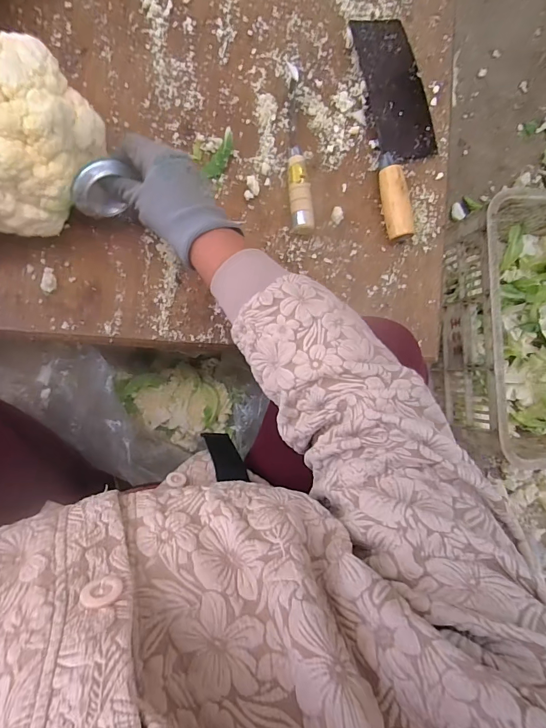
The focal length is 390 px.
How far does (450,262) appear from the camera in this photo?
652mm

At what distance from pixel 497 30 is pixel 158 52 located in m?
0.765

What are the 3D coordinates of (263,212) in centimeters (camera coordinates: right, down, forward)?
(-1.1, -17.4, 45.2)

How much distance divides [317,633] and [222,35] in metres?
0.562

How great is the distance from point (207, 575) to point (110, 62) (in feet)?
1.673

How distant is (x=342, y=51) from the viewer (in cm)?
46.7

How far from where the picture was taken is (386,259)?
18.77 inches

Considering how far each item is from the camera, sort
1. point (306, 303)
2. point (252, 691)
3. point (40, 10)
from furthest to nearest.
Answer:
point (40, 10) > point (306, 303) > point (252, 691)

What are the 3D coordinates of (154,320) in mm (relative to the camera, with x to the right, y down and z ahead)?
(-130, -48, 432)

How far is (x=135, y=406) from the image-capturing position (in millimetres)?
643

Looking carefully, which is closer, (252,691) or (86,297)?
(252,691)

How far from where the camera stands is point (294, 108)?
1.492 ft

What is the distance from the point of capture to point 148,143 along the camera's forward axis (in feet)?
1.122

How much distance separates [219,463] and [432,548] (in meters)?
0.205

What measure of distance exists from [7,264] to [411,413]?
0.421m

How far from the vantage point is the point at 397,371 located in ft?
0.921

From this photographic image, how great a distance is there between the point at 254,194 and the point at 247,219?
2.9 centimetres

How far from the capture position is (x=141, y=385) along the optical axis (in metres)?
0.618

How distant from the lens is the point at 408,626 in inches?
5.82

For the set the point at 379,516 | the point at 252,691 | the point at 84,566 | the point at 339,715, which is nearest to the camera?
the point at 339,715

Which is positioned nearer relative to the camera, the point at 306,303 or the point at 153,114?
the point at 306,303

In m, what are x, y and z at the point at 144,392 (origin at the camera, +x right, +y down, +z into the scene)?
(-0.215, 0.048, 0.656)

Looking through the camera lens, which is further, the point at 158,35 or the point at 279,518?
the point at 158,35
